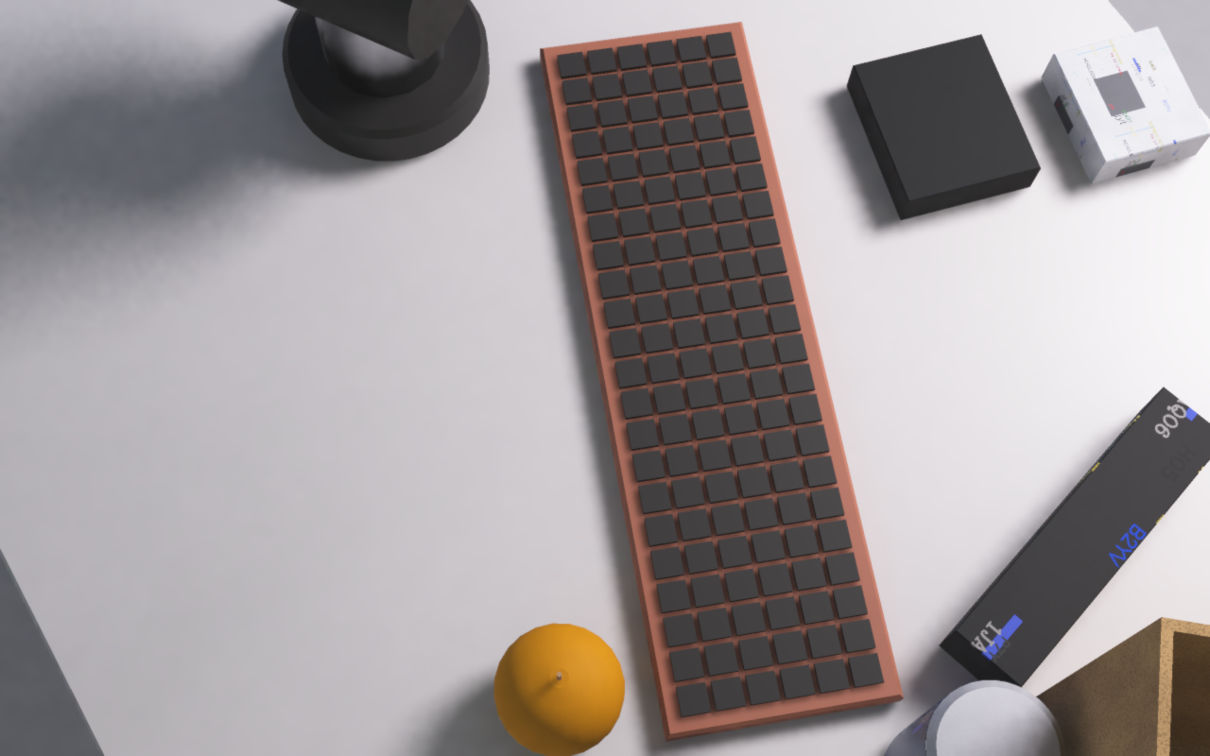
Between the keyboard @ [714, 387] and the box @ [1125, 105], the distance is 0.316 metres.
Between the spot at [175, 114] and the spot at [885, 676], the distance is 0.545 metres.
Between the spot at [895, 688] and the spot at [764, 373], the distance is 0.192 metres.
